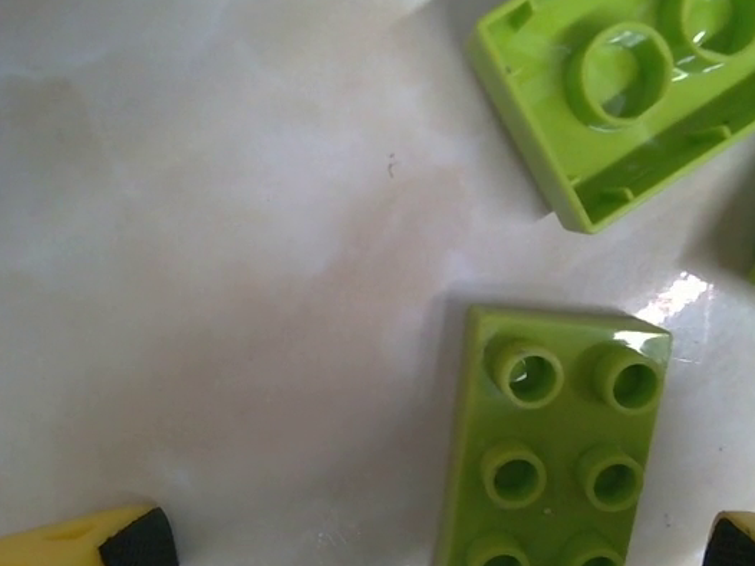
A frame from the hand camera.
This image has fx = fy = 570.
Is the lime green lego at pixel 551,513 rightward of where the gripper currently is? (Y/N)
Y
